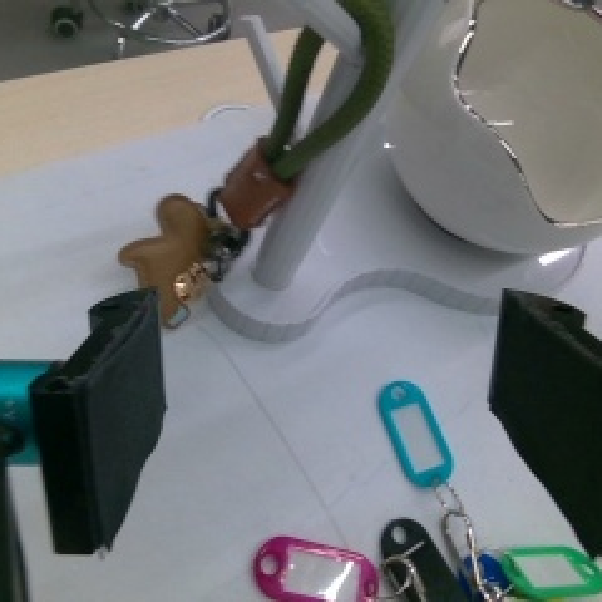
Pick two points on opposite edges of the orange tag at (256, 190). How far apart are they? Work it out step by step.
True span: about 2.0 cm
Edge pixels: (235, 169), (274, 208)
Span in the image = sqrt((274 - 235)^2 + (208 - 169)^2) = 55 px
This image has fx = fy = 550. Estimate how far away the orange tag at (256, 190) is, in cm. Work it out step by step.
Distance = focal length * true span / span in the image = 550 * 2.0 / 55 = 20.0 cm
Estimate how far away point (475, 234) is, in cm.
26.2
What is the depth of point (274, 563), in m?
0.202
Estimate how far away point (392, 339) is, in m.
0.266
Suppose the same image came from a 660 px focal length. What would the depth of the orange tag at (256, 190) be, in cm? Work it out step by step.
Distance = focal length * true span / span in the image = 660 * 2.0 / 55 = 24.0 cm
